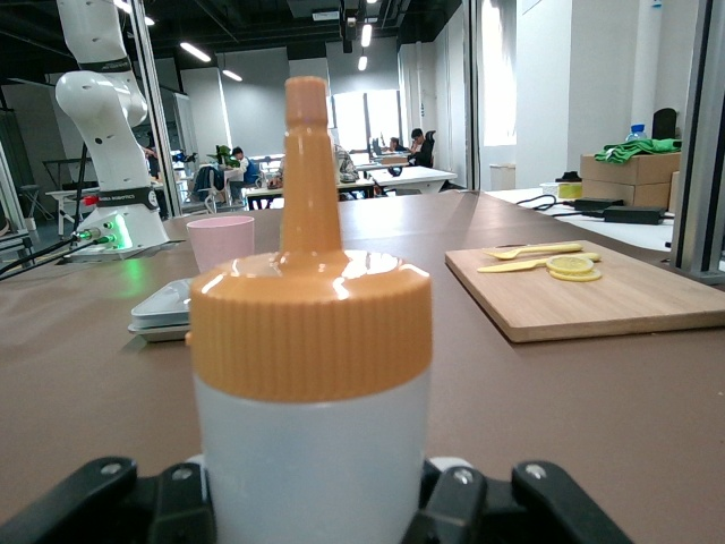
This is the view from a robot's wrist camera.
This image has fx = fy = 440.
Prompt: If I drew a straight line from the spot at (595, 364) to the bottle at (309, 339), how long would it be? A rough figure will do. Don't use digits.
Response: thirty-six centimetres

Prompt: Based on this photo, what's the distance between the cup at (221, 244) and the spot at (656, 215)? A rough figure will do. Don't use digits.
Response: eighty-seven centimetres

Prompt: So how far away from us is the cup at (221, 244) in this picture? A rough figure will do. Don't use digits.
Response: forty-eight centimetres

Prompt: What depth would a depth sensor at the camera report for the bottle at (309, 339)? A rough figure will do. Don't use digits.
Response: seven centimetres

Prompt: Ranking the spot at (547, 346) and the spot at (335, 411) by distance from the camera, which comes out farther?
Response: the spot at (547, 346)

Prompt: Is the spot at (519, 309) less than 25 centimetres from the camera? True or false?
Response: false

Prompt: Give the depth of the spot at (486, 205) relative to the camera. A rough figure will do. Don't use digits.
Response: one hundred twenty-nine centimetres

